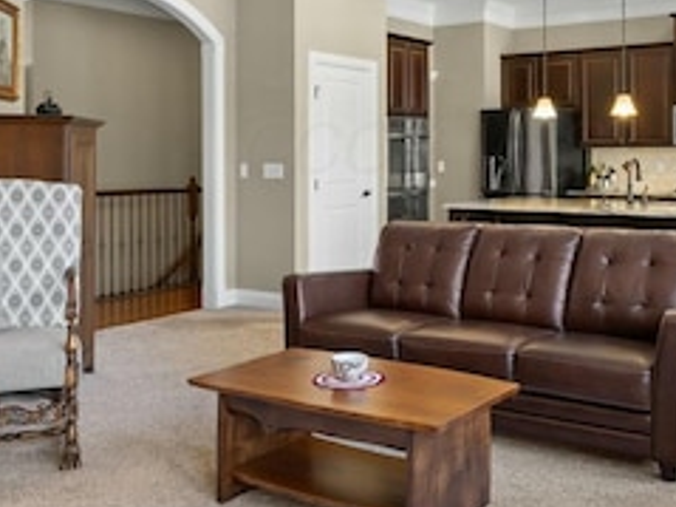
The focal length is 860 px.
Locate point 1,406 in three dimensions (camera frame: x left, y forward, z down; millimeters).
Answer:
(1365, 3812, 604)

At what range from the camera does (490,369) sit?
373cm

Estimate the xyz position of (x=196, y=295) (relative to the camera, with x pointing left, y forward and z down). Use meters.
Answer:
(1.22, 7.92, 0.34)

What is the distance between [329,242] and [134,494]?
4.04 metres

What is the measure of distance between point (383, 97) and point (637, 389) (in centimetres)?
480

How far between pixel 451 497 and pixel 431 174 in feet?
21.2

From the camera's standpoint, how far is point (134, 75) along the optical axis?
854cm

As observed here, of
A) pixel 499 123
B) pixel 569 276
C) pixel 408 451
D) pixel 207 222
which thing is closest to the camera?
pixel 408 451

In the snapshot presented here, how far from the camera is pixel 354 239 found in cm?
757

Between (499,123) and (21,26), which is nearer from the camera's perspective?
(21,26)

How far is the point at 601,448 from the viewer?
3.46 m

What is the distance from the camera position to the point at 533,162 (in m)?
8.83

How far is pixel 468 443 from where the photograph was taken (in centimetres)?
301

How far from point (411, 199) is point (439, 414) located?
228 inches

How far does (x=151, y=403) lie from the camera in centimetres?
457

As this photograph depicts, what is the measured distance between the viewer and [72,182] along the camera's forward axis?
4.81 m

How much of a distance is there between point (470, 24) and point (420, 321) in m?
5.81

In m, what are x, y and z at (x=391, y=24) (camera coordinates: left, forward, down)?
(-0.59, 8.97, -2.46)

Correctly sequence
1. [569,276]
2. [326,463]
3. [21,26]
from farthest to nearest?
[21,26], [569,276], [326,463]

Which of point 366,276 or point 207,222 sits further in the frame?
point 207,222

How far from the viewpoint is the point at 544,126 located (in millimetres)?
8755

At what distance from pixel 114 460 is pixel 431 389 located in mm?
1466

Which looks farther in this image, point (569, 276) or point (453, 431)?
point (569, 276)
